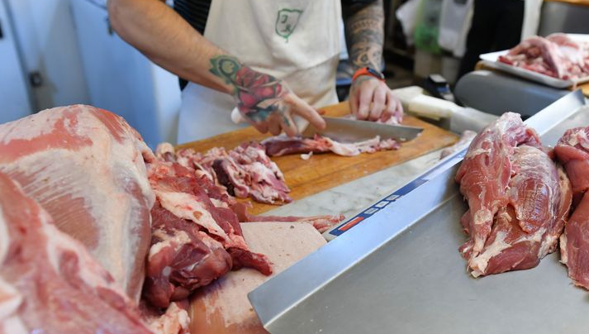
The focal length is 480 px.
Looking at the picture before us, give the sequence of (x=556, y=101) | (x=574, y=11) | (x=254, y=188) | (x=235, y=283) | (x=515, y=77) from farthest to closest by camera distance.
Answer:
(x=574, y=11)
(x=515, y=77)
(x=556, y=101)
(x=254, y=188)
(x=235, y=283)

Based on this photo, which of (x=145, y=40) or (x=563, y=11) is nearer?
(x=145, y=40)

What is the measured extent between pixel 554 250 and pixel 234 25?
1.96 m

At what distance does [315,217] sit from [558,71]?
1961 mm

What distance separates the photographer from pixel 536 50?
3146mm

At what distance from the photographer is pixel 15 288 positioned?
83cm

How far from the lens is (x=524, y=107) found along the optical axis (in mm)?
2906

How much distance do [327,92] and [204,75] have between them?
107cm

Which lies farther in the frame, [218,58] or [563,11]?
[563,11]

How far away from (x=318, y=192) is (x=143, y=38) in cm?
111

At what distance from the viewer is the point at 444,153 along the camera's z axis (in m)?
2.30

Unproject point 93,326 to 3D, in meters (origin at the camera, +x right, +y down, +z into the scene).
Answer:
(-0.35, 0.28, 0.86)

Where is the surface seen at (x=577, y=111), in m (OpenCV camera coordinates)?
(1.54, -0.30, 2.56)

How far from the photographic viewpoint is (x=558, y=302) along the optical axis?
133cm

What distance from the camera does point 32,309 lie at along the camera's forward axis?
2.70 ft

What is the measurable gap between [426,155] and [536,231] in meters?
0.99

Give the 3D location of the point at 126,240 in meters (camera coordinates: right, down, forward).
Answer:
(-0.39, 0.17, 1.14)

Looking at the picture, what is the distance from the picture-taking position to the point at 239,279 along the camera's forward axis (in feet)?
4.86

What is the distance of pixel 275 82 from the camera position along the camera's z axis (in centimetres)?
232

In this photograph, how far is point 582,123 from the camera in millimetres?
2412

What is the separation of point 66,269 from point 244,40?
6.69ft

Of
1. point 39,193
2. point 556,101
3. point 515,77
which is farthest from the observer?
point 515,77

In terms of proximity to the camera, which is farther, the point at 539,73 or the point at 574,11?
the point at 574,11
